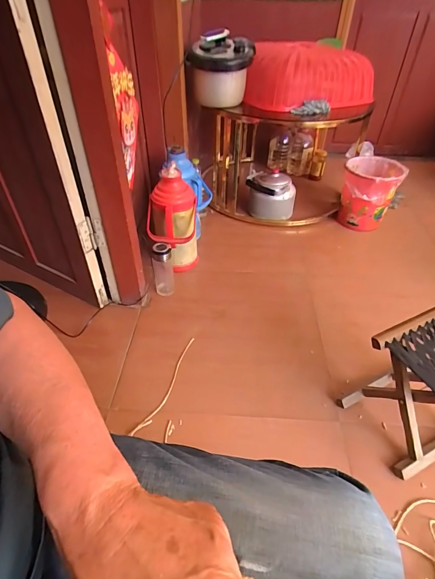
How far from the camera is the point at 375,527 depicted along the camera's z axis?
0.31 meters

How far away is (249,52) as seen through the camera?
115.9cm

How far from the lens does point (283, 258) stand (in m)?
1.37

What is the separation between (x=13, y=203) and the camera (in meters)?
1.03

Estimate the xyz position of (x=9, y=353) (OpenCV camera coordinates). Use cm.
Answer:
(-19.1, 5.9, 31.2)

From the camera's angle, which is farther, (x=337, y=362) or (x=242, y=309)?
(x=242, y=309)

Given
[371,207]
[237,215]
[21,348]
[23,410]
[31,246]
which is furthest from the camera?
[237,215]

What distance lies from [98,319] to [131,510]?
0.96 metres

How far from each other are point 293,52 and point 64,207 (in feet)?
3.52

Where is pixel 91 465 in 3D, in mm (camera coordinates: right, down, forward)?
(-89, 124, 240)

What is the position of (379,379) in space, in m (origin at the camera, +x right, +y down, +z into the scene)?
(0.435, 0.242, 0.913)

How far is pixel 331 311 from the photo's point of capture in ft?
3.90

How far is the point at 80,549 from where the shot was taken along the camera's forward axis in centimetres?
20.4

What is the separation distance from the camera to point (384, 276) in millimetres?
1281

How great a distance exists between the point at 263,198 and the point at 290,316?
0.63 metres

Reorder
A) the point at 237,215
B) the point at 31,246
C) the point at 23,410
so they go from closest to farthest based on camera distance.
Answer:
the point at 23,410 → the point at 31,246 → the point at 237,215

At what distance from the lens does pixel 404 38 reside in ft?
6.65

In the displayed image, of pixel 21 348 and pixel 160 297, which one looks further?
pixel 160 297

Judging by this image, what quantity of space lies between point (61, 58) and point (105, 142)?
6.86 inches

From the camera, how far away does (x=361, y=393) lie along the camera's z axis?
2.966ft

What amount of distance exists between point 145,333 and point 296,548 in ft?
2.82

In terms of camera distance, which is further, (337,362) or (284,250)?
(284,250)

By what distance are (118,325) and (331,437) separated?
2.313 ft
